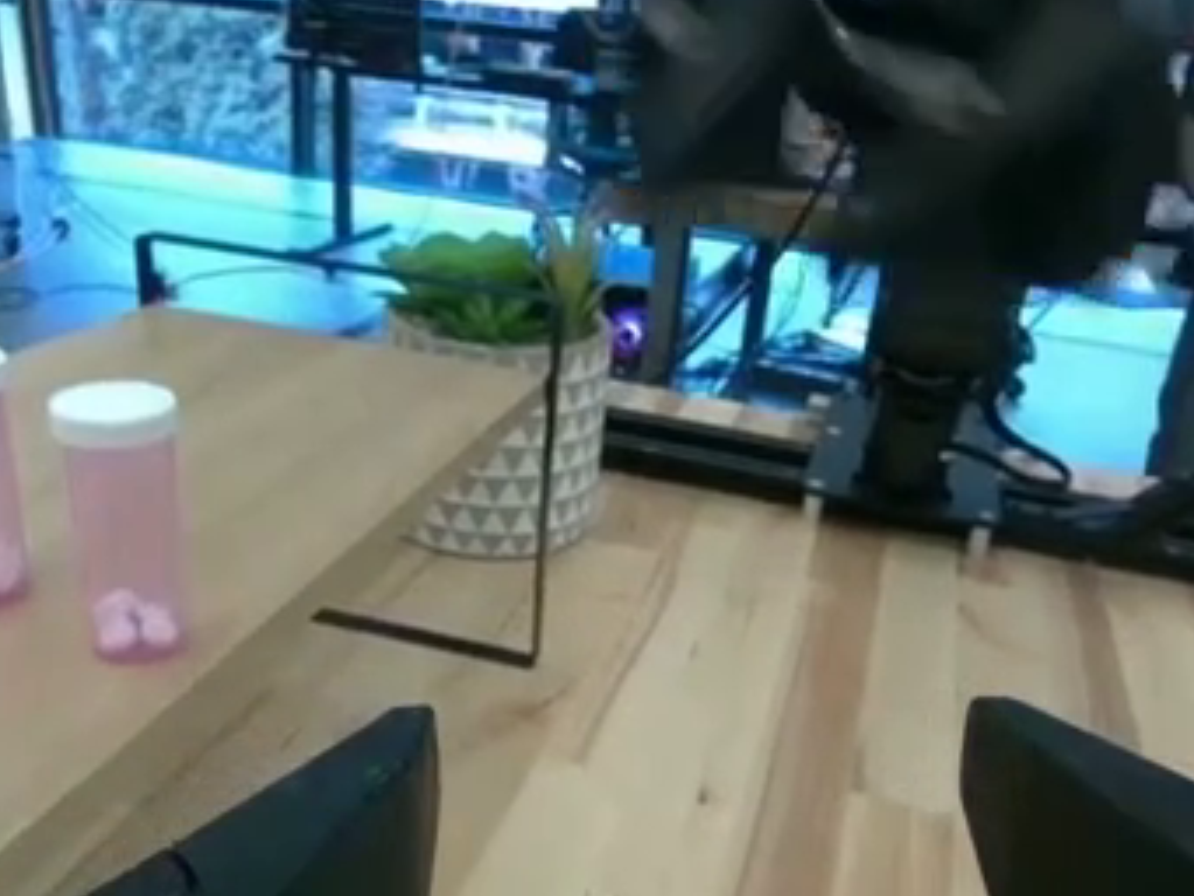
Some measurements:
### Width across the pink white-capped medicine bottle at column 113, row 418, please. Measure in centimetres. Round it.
2

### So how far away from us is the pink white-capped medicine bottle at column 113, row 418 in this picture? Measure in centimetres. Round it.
24

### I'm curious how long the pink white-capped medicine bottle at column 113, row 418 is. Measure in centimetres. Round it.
6

